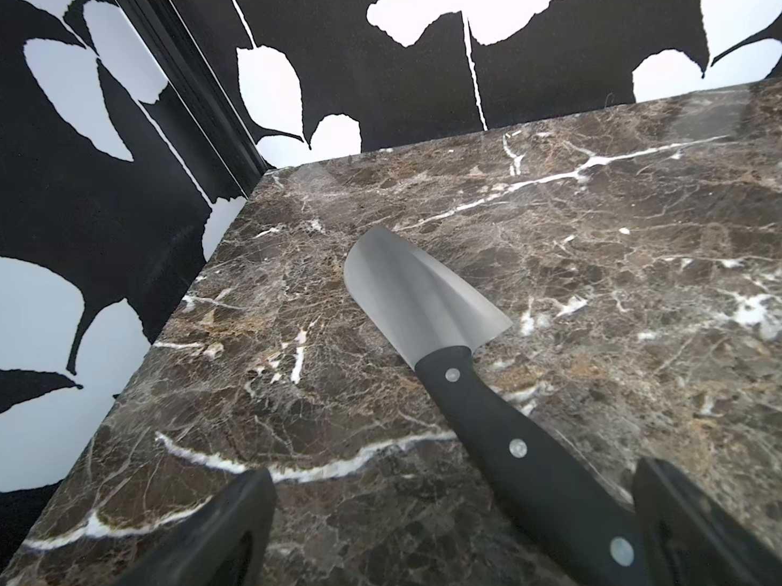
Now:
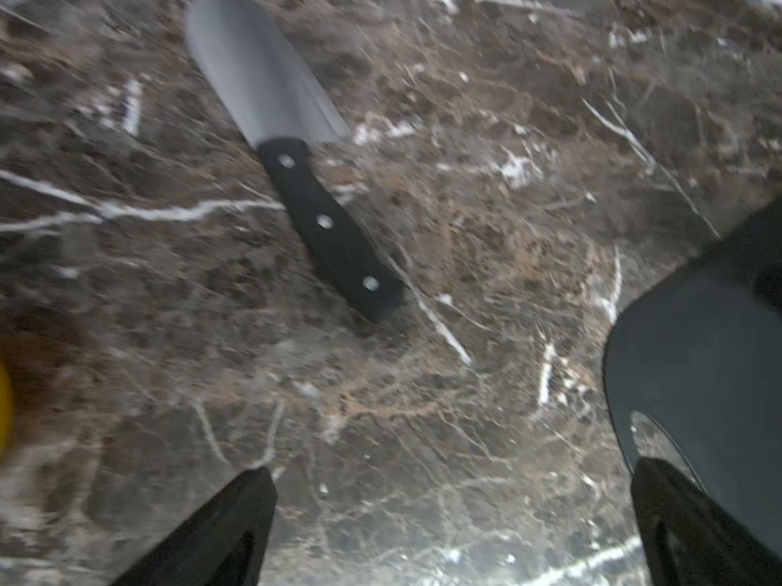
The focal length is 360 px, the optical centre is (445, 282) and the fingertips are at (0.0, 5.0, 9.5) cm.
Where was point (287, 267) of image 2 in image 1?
[473, 530]
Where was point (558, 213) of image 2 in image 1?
out of view
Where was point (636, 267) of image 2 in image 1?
out of view
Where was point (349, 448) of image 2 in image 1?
out of view
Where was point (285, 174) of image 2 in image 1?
[451, 390]
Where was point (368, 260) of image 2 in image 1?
[600, 505]
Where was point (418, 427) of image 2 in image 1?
out of view
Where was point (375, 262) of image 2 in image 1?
[610, 503]
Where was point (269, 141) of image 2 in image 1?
[427, 356]
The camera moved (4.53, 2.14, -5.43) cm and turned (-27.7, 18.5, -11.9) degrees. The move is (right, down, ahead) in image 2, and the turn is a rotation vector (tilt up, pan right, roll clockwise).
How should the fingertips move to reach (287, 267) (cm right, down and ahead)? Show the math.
Match in image 1: (473, 530)
Lens distortion: small, but non-square pixels can throw off triangulation
Estimated depth ≈ 22.9 cm
Right of the camera ≈ -10.1 cm
Down from the camera ≈ -0.8 cm
From the fingertips = (right, down, depth) - fingertips = (-10.1, -0.8, 22.9) - (0.0, 5.0, 9.5) = (-10.1, -5.8, 13.4) cm
Between the fingers? no
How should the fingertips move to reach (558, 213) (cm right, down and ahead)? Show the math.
Match in image 1: out of view, so can't triangulate
Estimated depth ≈ 27.3 cm
Right of the camera ≈ 8.6 cm
Down from the camera ≈ -4.9 cm
From the fingertips = (right, down, depth) - fingertips = (8.6, -4.9, 27.3) - (0.0, 5.0, 9.5) = (8.6, -9.9, 17.8) cm
Between the fingers? no
